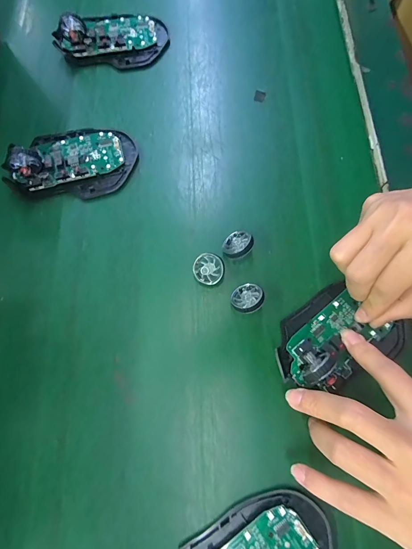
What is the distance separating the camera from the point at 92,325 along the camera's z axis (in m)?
0.24

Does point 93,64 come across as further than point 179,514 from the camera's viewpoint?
Yes

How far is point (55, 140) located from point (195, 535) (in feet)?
1.14

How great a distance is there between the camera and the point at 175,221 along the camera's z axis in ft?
0.86

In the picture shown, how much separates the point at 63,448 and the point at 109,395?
0.157ft

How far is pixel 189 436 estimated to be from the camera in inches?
8.53

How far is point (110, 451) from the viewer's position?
215 millimetres

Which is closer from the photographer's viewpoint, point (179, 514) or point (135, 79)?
point (179, 514)

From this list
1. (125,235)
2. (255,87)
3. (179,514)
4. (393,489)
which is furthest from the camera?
(255,87)

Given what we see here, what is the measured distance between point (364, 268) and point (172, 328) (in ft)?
0.49

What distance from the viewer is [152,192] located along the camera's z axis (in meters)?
0.27

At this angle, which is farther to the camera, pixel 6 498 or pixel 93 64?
pixel 93 64

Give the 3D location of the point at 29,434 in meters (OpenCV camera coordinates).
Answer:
(-0.132, 0.119, 0.218)

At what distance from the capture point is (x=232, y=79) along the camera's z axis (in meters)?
0.31

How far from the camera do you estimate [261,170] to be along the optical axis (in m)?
0.28

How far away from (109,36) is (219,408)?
38.5cm

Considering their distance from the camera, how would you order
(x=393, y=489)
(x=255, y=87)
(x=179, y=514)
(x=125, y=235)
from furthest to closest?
(x=255, y=87) → (x=125, y=235) → (x=179, y=514) → (x=393, y=489)

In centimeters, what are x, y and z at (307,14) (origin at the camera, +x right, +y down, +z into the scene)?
(11.9, -30.5, 34.1)

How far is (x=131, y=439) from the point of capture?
0.22 meters

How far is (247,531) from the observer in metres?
0.19

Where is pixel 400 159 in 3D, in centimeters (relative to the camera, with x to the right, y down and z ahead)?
(18.4, -10.9, 27.6)

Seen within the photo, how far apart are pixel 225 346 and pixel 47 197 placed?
0.696 feet

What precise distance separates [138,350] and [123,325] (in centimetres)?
2.3
